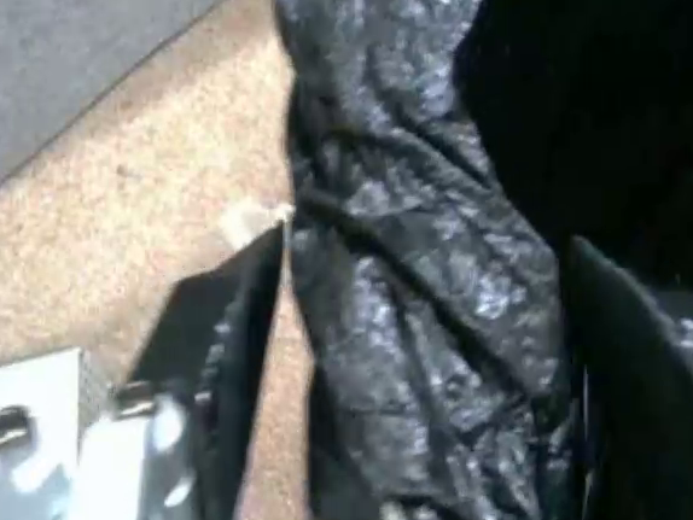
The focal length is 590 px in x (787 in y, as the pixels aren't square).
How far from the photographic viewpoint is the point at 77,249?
0.371 metres

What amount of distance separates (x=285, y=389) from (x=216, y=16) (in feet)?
0.703

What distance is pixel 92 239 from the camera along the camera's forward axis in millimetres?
373

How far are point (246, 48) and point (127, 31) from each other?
0.080 m

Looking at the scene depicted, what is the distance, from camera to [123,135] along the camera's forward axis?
40.1 centimetres

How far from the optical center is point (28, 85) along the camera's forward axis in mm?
386

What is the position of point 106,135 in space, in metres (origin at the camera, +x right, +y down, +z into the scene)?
(-0.160, -0.063, 0.404)

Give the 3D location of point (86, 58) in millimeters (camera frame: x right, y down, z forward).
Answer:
(-172, -100, 399)

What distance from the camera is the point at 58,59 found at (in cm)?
38.9

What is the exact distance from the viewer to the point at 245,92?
0.403 metres

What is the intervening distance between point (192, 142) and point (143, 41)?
7.5 centimetres

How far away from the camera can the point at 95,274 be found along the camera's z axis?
36.2 centimetres

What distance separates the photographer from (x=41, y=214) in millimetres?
388

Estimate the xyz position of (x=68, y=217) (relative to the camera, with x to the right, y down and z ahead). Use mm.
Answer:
(-176, -20, 382)

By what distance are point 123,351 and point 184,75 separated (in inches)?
6.02

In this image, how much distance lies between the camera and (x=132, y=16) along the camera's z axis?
0.404 meters
